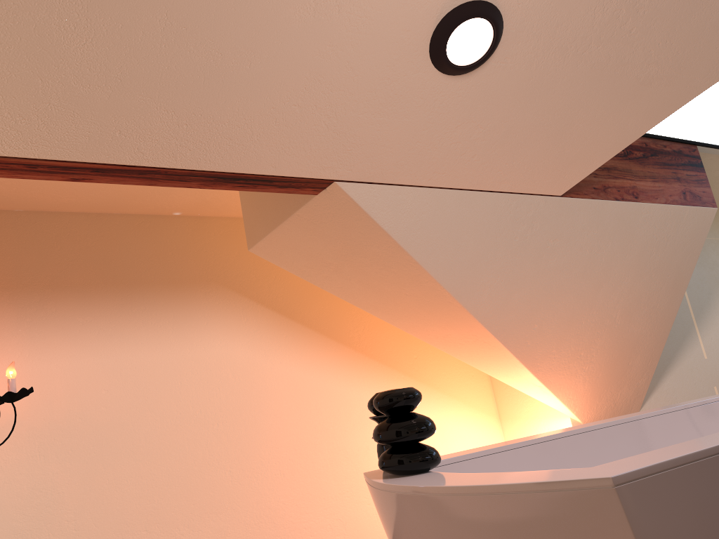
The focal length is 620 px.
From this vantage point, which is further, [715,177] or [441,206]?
[715,177]

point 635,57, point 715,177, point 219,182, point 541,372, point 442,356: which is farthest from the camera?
point 715,177

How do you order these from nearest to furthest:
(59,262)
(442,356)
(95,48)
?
(95,48), (59,262), (442,356)

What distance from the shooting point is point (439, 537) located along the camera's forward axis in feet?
4.11

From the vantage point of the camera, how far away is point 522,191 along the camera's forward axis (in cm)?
247

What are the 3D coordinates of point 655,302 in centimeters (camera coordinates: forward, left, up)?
(329, -156, -4)

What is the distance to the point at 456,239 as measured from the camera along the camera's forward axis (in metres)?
2.40

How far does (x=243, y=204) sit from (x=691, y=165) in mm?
2308

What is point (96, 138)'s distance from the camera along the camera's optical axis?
160 cm

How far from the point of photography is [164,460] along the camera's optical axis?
2.81 meters

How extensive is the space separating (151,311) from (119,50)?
1.67 meters

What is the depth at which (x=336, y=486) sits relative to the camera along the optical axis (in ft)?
10.5

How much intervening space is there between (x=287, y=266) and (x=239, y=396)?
76 cm

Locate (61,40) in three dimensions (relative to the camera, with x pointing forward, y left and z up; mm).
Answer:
(1404, 673, 573)

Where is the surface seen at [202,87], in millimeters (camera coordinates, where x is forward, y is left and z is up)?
(1619, 408, 539)

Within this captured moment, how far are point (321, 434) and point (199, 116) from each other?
1.98 meters

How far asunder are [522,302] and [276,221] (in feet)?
3.73

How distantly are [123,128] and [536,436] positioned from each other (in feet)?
4.95

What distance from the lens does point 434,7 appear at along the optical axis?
5.65 ft

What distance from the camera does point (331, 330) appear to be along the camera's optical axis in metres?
3.41

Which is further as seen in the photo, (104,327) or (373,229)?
(104,327)

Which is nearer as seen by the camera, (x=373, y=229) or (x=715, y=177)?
(x=373, y=229)

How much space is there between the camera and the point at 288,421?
3149mm
